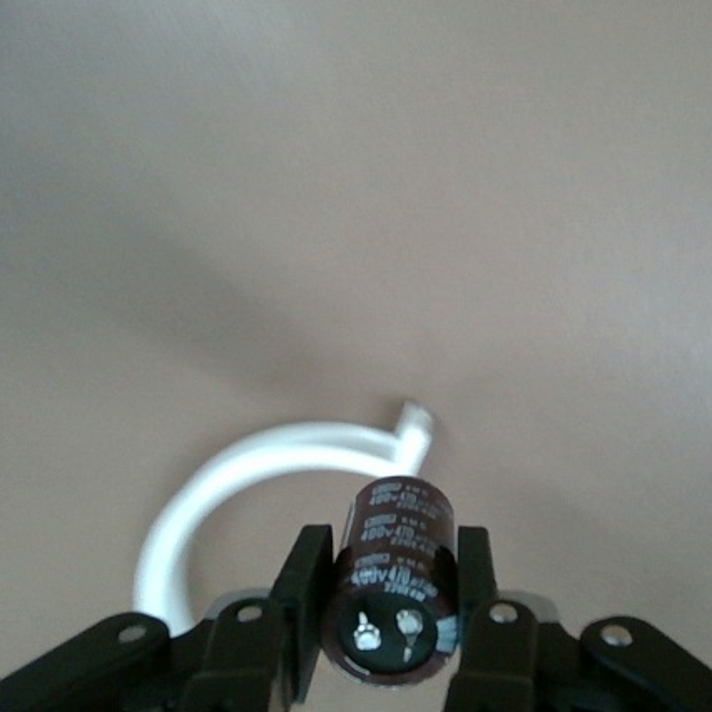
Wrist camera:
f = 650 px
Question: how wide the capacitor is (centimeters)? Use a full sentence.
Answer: Edge to edge, the capacitor spans 2.6cm.

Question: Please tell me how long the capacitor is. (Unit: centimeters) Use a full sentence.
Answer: The overall length of the capacitor works out to 4.9cm.

